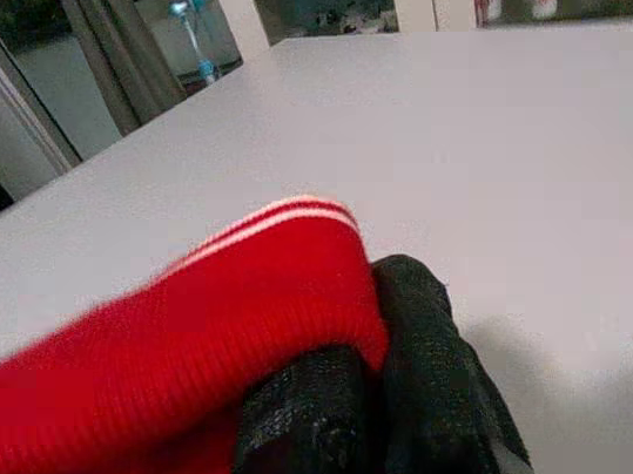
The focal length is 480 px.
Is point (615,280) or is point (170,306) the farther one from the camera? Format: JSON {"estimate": "point (615,280)"}
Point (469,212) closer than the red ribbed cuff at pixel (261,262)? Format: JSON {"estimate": false}
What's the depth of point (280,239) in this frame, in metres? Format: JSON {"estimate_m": 0.075}
